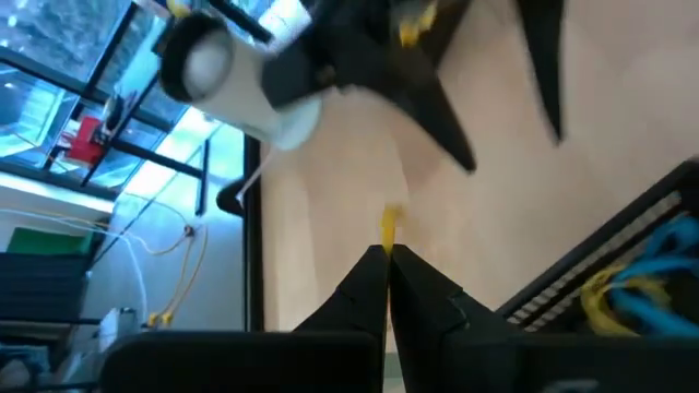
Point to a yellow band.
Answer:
[389, 227]

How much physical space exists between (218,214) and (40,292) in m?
2.424

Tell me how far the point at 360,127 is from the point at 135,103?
6.787 ft

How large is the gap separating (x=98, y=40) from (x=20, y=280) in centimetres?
244.8

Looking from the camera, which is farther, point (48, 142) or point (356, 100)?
point (48, 142)

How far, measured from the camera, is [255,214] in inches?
20.52

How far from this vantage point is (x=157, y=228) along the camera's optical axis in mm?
3304

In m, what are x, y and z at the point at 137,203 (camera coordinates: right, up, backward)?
(-2.435, -0.042, -3.964)

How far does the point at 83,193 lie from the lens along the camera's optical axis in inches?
169.69

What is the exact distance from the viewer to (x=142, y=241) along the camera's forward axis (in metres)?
3.469

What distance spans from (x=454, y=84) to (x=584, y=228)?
18.7cm

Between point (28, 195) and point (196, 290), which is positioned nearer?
point (196, 290)

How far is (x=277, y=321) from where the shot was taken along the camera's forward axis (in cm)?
42.4

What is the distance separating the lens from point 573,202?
24.6 centimetres

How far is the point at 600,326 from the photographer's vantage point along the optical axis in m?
0.194

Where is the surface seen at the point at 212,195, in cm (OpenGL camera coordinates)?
(-108.4, 3.0, -272.7)

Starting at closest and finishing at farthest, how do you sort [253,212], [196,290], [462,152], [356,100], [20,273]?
[462,152], [356,100], [253,212], [196,290], [20,273]

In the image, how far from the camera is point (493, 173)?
29.5 cm
